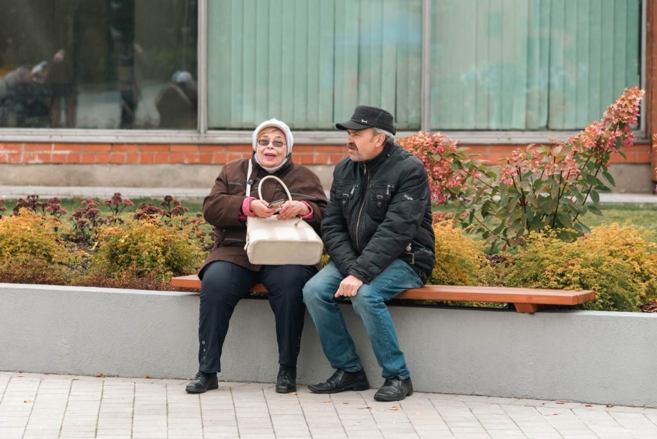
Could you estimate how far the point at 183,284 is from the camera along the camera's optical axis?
10.6 metres

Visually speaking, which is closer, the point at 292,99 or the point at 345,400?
the point at 345,400

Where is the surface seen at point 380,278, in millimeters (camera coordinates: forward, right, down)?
(9982, 273, 310)

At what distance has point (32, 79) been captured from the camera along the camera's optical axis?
20.3m

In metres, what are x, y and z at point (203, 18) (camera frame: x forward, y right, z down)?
(19.87, -1.30, -2.09)

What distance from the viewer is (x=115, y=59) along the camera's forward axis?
20.1 m

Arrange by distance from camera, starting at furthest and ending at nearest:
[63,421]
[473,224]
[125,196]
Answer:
[125,196], [473,224], [63,421]

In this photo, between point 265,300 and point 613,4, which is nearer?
point 265,300

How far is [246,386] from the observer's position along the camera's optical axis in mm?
10528

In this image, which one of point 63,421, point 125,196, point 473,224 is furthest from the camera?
point 125,196

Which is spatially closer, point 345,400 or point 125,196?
point 345,400

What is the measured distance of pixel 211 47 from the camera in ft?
65.9

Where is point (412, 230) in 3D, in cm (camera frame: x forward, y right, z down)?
(998, 44, 6)

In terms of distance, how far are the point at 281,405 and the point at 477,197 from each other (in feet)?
9.66

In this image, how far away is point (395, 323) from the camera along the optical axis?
10.3 metres

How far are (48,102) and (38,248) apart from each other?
8625 millimetres

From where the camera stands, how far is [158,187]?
19.8m

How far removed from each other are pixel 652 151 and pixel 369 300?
9933 millimetres

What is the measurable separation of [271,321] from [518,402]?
1.52 meters

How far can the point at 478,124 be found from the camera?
19976 millimetres

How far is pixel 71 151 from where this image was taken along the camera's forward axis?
19.9m

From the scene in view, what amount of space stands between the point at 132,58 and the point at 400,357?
1068cm

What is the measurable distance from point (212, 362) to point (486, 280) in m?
1.94
